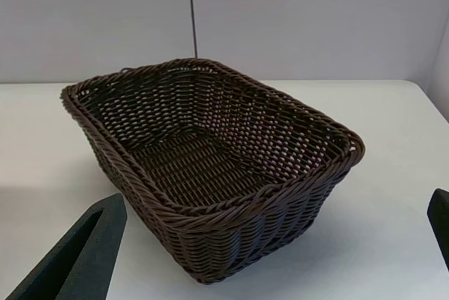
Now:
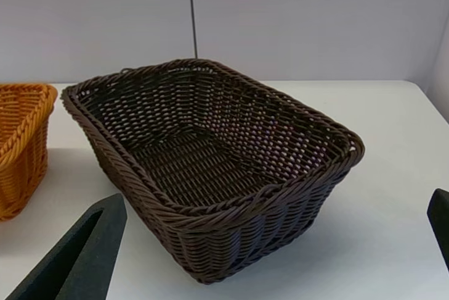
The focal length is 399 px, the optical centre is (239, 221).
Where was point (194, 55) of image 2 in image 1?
[194, 55]
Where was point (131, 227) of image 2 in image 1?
[131, 227]
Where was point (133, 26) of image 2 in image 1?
[133, 26]
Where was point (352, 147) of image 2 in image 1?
[352, 147]
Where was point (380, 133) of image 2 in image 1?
[381, 133]
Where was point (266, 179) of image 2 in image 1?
[266, 179]
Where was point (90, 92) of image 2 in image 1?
[89, 92]
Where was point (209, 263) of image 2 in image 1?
[208, 263]
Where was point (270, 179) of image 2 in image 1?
[270, 179]
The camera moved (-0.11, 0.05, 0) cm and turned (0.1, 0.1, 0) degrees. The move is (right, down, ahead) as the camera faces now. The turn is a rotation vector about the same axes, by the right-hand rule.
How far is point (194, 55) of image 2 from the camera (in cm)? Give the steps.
Match in image 1: (194, 55)
Lens distortion: small
Without the rotation = (194, 55) rotated by (-0.1, -0.1, 0) degrees = (193, 56)
Disparity in x = 193 - 194 = -1 px, too small to triangulate
Depth: about 68.9 cm
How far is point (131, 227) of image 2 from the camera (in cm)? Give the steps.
Match in image 1: (131, 227)
Lens distortion: small
Without the rotation = (131, 227) rotated by (-0.1, -0.1, 0) degrees = (130, 228)
Disparity in x = 130 - 131 = -1 px, too small to triangulate
Depth: about 42.3 cm
